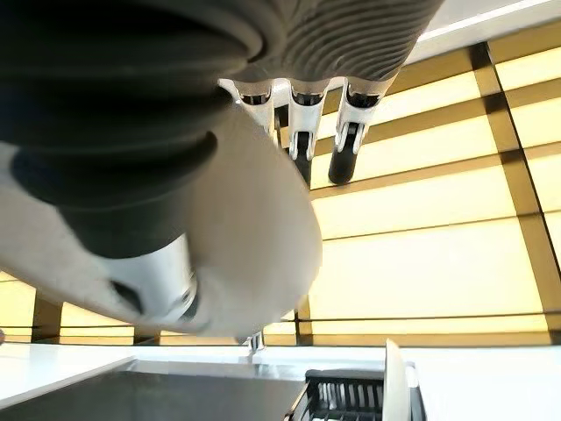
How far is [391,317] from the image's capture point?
2.832 ft

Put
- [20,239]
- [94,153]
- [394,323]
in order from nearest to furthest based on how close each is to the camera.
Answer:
1. [94,153]
2. [20,239]
3. [394,323]

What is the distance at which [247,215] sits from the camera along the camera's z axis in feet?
0.421

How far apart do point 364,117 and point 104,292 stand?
15.1cm

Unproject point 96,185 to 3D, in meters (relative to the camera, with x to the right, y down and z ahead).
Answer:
(-0.044, -0.010, 0.072)

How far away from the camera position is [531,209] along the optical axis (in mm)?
792

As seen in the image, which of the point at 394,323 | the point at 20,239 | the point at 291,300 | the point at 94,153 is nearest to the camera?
the point at 94,153

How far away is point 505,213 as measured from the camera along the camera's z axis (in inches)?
32.16

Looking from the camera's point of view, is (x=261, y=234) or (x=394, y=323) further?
(x=394, y=323)

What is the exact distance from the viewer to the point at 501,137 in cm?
86.1

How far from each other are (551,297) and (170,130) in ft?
3.439

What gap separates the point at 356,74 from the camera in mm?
95

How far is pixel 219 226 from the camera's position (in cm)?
12.5

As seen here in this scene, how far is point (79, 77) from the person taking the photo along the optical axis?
54mm

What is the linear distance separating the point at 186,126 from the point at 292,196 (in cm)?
7.7

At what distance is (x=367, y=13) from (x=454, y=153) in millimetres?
1034

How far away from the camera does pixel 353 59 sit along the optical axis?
0.286 ft

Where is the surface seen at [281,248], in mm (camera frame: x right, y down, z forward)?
(8, 14, 150)

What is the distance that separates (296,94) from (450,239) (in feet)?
2.994

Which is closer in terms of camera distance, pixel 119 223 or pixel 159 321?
pixel 119 223

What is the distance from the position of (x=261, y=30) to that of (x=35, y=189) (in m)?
0.069

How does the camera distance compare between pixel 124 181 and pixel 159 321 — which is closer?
pixel 124 181

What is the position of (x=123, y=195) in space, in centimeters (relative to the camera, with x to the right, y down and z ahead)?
(-3.8, -0.8, 7.4)
